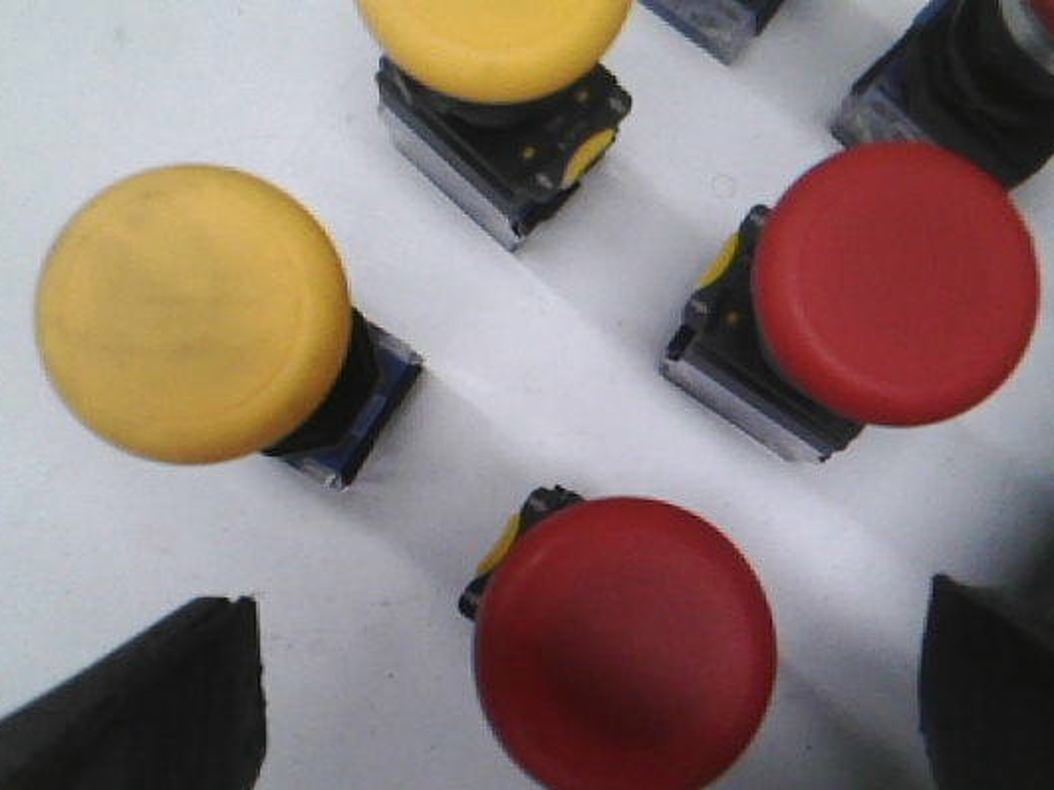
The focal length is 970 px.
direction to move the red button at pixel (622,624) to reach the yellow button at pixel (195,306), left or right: left
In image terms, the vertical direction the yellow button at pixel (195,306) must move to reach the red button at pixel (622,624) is down.
